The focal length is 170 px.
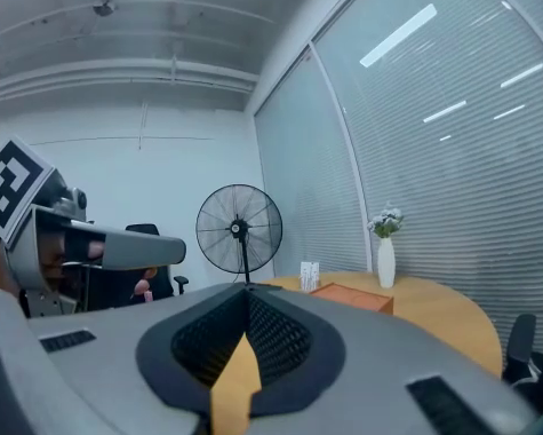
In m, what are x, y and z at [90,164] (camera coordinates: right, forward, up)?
(-1.948, 1.206, 0.533)

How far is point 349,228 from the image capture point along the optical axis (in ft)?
3.415

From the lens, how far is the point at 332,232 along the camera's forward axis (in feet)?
3.810

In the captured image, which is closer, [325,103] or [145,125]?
[325,103]

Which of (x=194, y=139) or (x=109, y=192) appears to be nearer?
(x=109, y=192)

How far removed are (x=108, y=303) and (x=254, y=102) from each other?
7.560 ft

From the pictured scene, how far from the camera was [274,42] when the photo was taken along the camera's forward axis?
129.5 centimetres

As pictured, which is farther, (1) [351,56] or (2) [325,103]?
(2) [325,103]

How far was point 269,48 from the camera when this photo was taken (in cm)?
139.7

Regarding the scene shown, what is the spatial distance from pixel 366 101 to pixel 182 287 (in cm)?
187.8

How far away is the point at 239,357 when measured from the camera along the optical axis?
0.404 meters

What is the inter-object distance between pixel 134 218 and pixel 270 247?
1.421 m

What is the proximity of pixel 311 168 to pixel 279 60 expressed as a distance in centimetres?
118.9

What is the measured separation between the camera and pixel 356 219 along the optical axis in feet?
3.254

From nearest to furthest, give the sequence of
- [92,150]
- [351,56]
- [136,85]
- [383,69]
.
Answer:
[383,69] → [351,56] → [92,150] → [136,85]

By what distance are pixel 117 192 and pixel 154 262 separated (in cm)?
197.5

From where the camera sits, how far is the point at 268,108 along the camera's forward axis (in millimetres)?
1643

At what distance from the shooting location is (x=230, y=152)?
1.960m

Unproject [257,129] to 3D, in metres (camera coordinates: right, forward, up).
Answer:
(-0.144, 1.883, 1.038)

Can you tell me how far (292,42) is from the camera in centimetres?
110.9

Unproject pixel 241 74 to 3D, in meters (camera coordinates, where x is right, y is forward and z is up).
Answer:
(-0.297, 1.580, 1.642)

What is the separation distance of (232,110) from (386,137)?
6.603ft

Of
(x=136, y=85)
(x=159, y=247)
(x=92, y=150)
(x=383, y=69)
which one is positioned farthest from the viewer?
(x=136, y=85)
